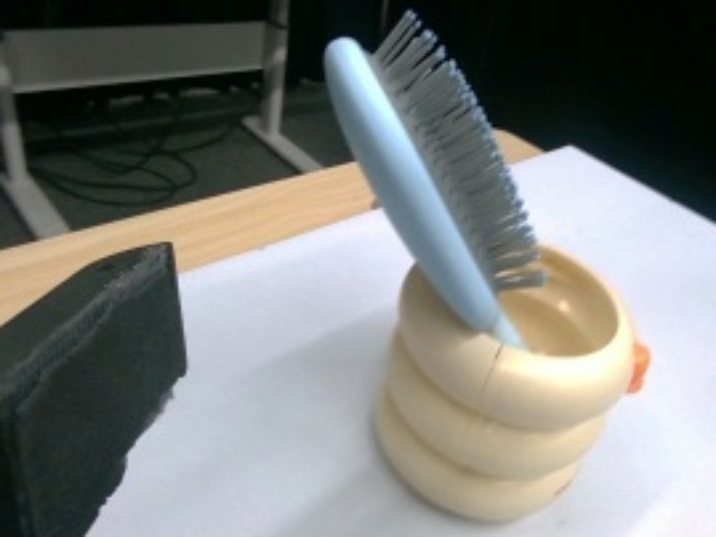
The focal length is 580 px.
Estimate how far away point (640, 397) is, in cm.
34.4
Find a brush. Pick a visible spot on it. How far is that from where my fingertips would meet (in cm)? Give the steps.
Where the fingertips would meet: at (462, 264), depth ≈ 11.4 cm
Brush: at (413, 126), depth ≈ 16.7 cm
Ahead = object depth − fingertip depth = 16.7 − 11.4 = 5.3 cm
Right of the fingertips ≈ -0.9 cm
Down from the fingertips ≈ -3.6 cm
Distance = √(ahead² + right² + down²) = √(5.3² + (-0.9)² + (-3.6)²) = 6.5 cm
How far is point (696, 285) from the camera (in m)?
0.46
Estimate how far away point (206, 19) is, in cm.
163.1
